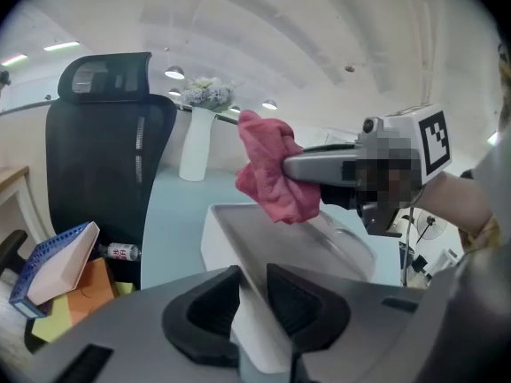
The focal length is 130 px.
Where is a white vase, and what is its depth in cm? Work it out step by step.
Location: (197, 142)
Edge pixels: (184, 142), (209, 146)
Apparent span = √((209 - 184)² + (146 - 142)²) = 25 px
Physical span ≈ 8.1 cm
Depth = focal length × physical span / apparent span = 130 × 8.1 / 25 = 42.1 cm
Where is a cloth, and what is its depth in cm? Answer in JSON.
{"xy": [289, 201], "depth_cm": 13.8}
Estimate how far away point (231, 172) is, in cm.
65.0
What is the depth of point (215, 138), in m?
0.573
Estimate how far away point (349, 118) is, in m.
2.727
